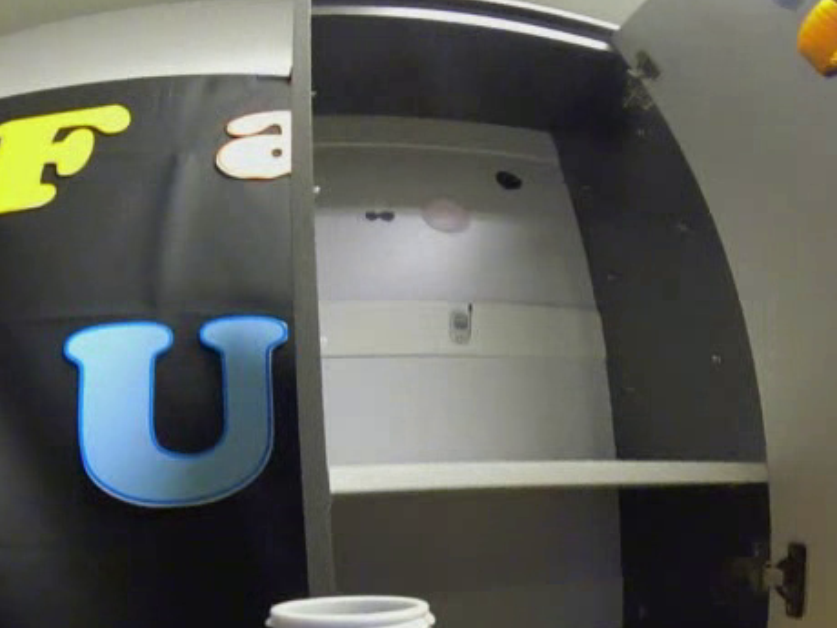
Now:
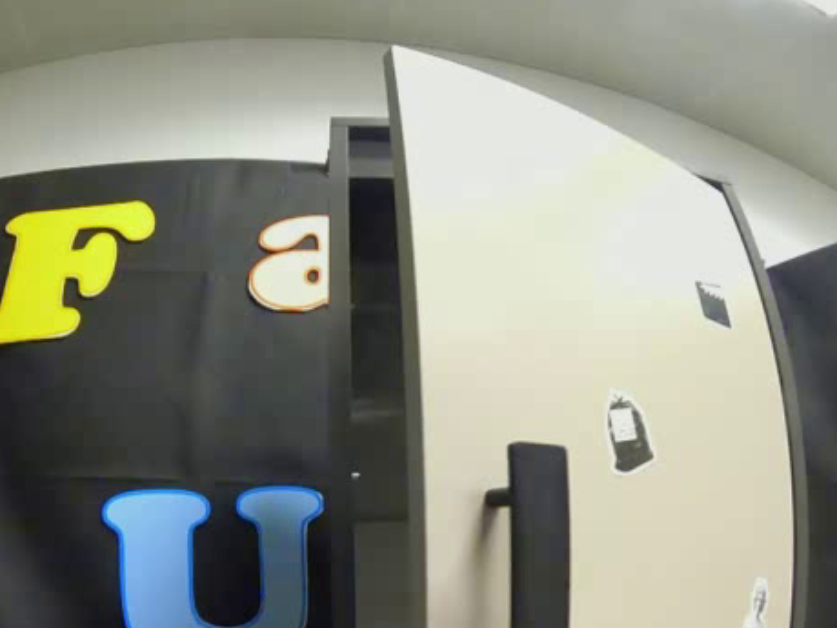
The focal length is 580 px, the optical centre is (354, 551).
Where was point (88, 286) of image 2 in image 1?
[65, 168]
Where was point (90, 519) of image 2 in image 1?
[52, 357]
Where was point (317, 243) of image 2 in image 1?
[280, 130]
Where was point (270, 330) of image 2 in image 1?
[236, 194]
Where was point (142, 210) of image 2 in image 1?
[119, 110]
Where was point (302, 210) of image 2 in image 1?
[267, 107]
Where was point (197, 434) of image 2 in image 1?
[163, 277]
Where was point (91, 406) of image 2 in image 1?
[60, 262]
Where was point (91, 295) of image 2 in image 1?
[68, 174]
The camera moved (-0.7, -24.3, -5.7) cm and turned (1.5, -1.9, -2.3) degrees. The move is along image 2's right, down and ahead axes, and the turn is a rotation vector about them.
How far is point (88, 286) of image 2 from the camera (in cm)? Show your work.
Same point in image 1: (65, 168)
Lens distortion: too large to triangulate
Depth by eye: about 76.3 cm
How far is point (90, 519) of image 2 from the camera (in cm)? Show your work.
Same point in image 1: (52, 357)
Lens distortion: too large to triangulate
Depth by eye: about 75.2 cm
